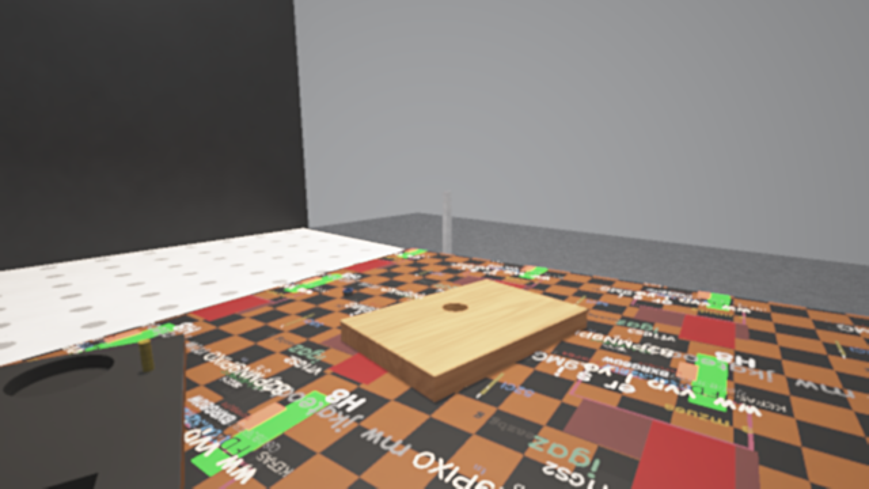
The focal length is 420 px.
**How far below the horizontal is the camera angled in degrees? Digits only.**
12

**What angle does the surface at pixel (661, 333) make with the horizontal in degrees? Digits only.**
0

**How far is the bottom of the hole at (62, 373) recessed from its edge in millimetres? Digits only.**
9

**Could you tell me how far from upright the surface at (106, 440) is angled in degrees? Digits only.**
90

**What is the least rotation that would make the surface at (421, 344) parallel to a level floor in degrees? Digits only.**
0

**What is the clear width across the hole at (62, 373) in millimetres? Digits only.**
48

